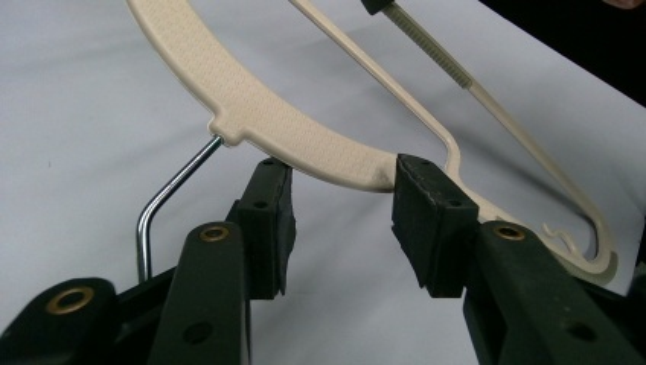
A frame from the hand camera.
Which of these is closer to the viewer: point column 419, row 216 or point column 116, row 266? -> Point column 419, row 216 is closer.
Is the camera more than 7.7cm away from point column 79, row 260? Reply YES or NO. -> YES
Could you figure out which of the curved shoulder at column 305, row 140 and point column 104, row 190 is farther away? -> My answer is point column 104, row 190.
